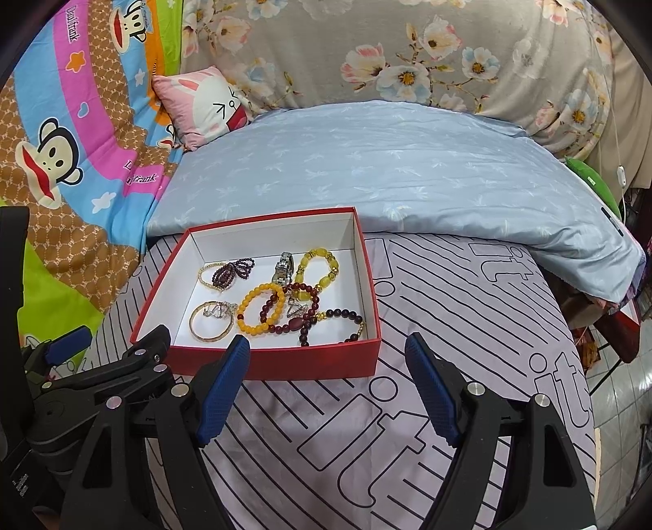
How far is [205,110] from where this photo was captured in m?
0.672

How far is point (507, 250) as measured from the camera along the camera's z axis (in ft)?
1.027

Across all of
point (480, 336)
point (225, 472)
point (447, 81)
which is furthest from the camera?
point (447, 81)

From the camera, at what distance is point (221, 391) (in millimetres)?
78

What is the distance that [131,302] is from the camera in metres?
0.298

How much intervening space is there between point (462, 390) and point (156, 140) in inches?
34.57

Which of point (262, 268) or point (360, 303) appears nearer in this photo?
point (360, 303)

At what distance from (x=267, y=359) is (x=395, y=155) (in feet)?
1.581

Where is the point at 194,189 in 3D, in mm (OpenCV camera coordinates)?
(-278, -177, 457)

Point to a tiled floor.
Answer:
(620, 408)

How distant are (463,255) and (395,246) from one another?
97 mm

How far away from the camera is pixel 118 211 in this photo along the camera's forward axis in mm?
389

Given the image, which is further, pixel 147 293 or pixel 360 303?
pixel 147 293

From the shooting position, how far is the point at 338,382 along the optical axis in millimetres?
212

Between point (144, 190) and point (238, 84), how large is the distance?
725mm

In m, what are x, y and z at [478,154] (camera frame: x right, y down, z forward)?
(0.394, -0.311, 0.518)

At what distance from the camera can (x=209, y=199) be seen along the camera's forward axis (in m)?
0.412

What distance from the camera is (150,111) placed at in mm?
548
